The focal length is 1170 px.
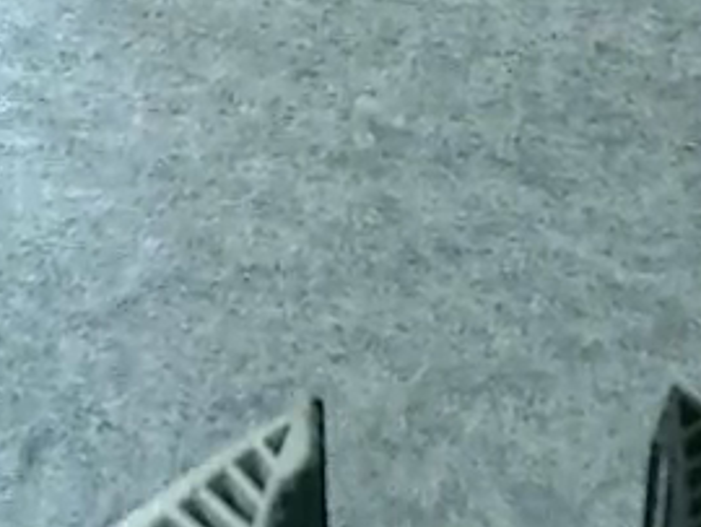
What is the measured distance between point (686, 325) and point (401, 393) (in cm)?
5.9

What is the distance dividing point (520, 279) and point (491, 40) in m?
0.065

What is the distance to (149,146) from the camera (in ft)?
0.861

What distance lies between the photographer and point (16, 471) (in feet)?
0.739

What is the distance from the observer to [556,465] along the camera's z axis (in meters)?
0.216

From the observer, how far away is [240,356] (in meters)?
0.233

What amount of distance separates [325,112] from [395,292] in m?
0.050

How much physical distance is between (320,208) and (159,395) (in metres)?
0.052

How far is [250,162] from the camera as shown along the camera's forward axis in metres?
0.258

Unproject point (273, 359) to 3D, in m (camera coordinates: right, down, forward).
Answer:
(-0.015, 0.019, 0.232)

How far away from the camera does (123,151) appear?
0.860 feet

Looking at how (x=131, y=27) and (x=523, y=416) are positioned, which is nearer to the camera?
(x=523, y=416)

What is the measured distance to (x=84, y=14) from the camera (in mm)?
284

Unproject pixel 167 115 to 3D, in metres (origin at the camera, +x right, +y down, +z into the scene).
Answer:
(-0.041, -0.033, 0.266)

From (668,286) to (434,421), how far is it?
57 millimetres

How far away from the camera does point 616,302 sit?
234 millimetres

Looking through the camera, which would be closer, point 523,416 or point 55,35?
point 523,416

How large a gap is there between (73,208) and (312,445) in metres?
0.149

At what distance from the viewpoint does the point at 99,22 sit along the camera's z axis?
0.283 metres

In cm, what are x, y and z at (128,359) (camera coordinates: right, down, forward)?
(-4.3, 1.9, 23.5)
